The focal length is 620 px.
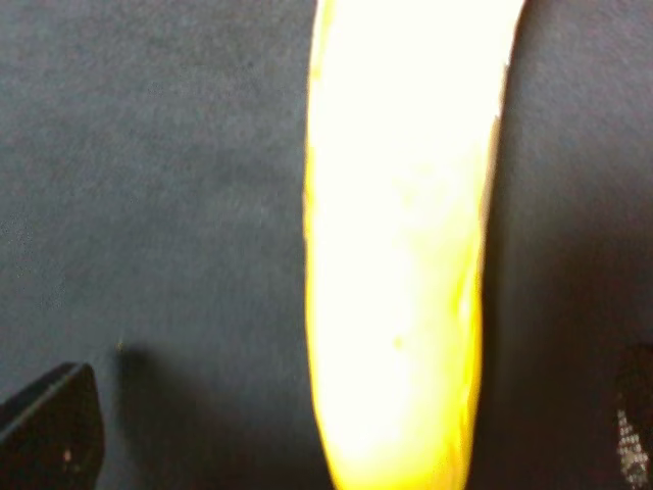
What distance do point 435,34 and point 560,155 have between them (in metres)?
0.052

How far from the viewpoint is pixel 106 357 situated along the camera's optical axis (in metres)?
0.145

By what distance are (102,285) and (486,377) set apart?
0.090 metres

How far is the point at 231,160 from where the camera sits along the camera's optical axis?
0.453ft

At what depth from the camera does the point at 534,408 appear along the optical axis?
0.470 ft

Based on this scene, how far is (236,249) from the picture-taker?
141 mm

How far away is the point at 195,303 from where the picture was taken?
5.65 inches

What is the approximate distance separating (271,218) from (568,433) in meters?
0.084

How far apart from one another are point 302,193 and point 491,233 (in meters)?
0.042

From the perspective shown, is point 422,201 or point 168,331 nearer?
point 422,201

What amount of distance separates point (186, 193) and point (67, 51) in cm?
3.9

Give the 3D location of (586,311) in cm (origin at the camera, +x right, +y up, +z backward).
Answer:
(5.8, -1.6, -14.0)

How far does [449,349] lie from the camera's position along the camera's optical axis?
0.110 meters

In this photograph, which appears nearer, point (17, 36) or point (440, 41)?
point (440, 41)

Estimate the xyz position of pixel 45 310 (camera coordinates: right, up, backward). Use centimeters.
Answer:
(-6.4, -1.6, -14.3)

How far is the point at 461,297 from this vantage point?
0.111 m

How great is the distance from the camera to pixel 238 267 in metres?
0.142

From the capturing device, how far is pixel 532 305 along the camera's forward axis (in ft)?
0.458

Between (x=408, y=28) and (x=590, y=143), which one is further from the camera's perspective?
(x=590, y=143)

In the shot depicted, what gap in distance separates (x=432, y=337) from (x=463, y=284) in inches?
0.44

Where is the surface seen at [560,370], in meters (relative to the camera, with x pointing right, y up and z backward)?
(0.053, -0.029, -0.142)
